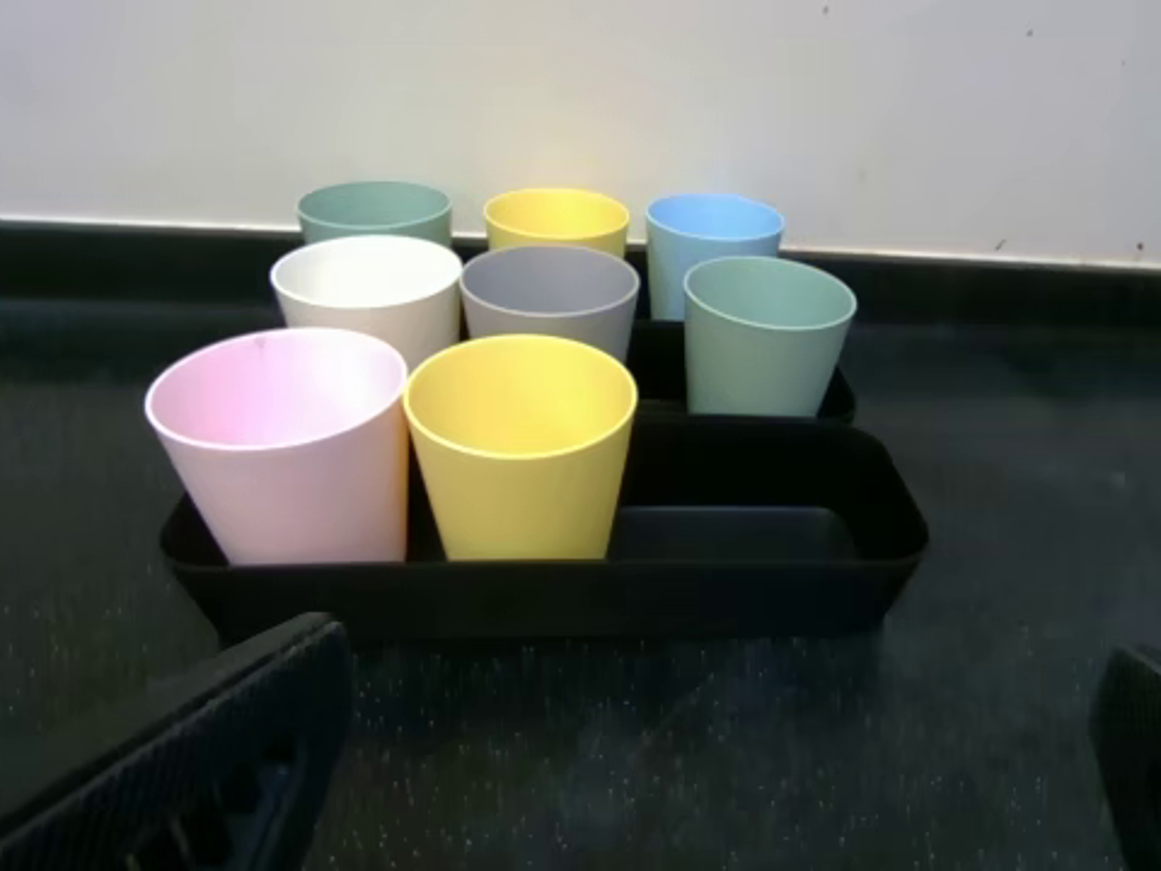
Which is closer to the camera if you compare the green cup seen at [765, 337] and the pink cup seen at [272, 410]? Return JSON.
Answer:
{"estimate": "pink cup"}
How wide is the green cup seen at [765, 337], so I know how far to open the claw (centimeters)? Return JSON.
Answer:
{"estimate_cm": 6.7}
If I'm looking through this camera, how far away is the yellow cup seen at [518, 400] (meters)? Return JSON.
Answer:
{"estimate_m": 0.287}
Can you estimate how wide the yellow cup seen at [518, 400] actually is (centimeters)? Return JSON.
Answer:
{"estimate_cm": 6.4}
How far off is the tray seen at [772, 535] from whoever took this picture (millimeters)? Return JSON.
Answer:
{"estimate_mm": 336}
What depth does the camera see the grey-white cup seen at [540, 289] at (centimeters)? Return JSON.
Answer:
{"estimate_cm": 35.4}
